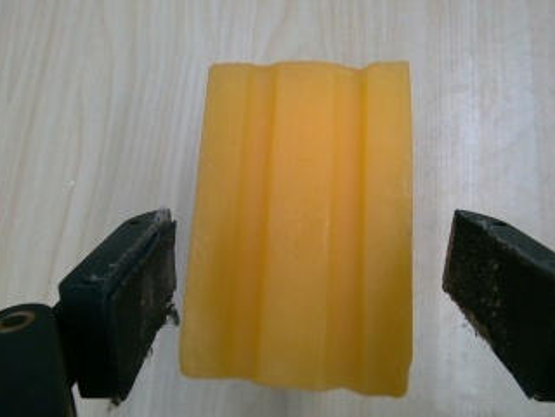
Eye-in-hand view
Q1. How far back from the lens is the surface at column 332, row 30? A rough figure will do.
A1. 23 cm

Q2. What's the distance from my viewpoint to the surface at column 229, row 374? A rough figure will do.
A2. 11 cm

Q3. Is the surface at column 441, row 136 further back in the scene than the surface at column 330, row 205?
A3. Yes

